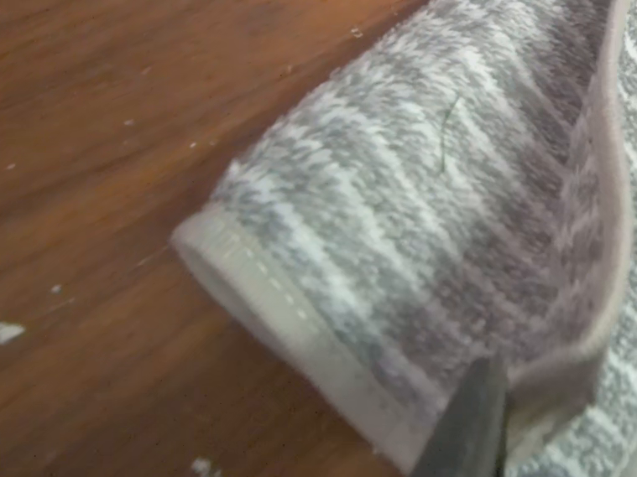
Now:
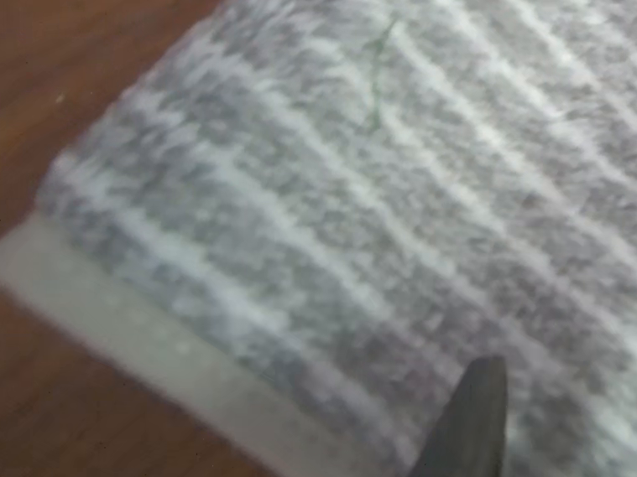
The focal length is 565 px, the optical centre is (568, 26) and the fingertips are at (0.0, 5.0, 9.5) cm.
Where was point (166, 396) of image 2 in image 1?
[287, 350]
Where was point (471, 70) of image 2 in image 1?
[507, 139]
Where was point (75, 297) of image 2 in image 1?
[240, 261]
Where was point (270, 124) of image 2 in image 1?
[374, 158]
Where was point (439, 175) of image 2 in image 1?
[483, 214]
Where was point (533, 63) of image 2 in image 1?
[550, 139]
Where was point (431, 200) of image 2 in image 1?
[477, 232]
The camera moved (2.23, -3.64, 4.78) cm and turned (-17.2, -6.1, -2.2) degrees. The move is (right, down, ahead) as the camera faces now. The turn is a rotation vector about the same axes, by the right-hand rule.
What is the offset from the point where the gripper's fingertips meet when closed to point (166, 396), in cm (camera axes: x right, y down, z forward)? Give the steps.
In image 1: (287, 350)
Lens distortion: small
Without the rotation = (287, 350) rotated by (17.2, 6.1, 2.2) degrees = (376, 136)
Shift in y = 136 − 396 = -260 px
Pixels from centre = 136 − 26 = 110 px
Depth = (focal length × move down − pixels from centre × move ahead) / shift = (565 × (-3.64) − 110 × 4.78) / (-260) = (-2056.6 − 525.8) / (-260) = -2582.4 / (-260) = 9.9 cm
Right of the camera ≈ -7.1 cm
Down from the camera ≈ 6.1 cm
From the fingertips = (right, down, depth) − fingertips = (-7.1, 6.1, 9.9) − (0.0, 5.0, 9.5) = (-7.1, 1.1, 0.4) cm
Between the fingers? no
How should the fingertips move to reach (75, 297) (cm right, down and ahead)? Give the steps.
In image 1: (240, 261)
Lens distortion: small
Without the rotation = (240, 261) rotated by (17.2, 6.1, 2.2) degrees = (330, 62)
Shift in x = 330 − 75 = 255 px
Pixels from centre = 330 − 568 = -238 px
Depth = (focal length × move right − pixels from centre × move ahead) / shift = (565 × 2.23 − (-238) × 4.78) / 255 = (1259.95 − (-1137.64)) / 255 = 2397.59 / 255 = 9.4 cm
Right of the camera ≈ -8.3 cm
Down from the camera ≈ 4.2 cm
From the fingertips = (right, down, depth) − fingertips = (-8.3, 4.2, 9.4) − (0.0, 5.0, 9.5) = (-8.3, -0.8, -0.1) cm
Between the fingers? no
